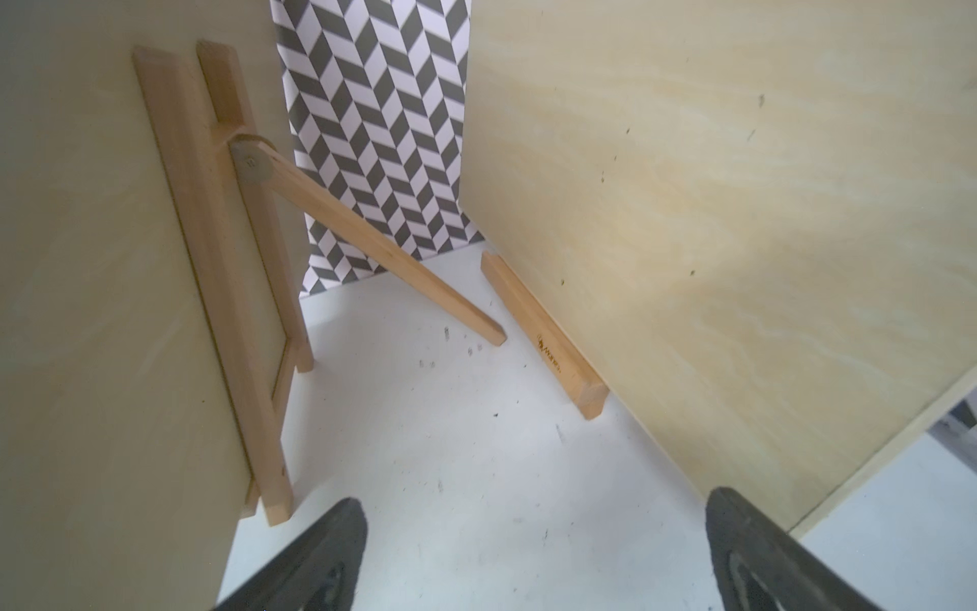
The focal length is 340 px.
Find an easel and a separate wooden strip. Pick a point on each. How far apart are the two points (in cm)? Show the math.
Easel: at (201, 145), depth ≈ 13.6 cm
Separate wooden strip: at (581, 383), depth ≈ 24.1 cm
Difference in the image plane ≈ 20.7 cm
Depth difference = 24.1 − 13.6 = 10.5 cm
Distance = √(difference in the image plane² + depth difference²) = √(20.7² + 10.5²) = 23.2 cm
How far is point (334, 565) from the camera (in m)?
0.08
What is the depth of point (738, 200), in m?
0.15
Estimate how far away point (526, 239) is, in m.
0.31
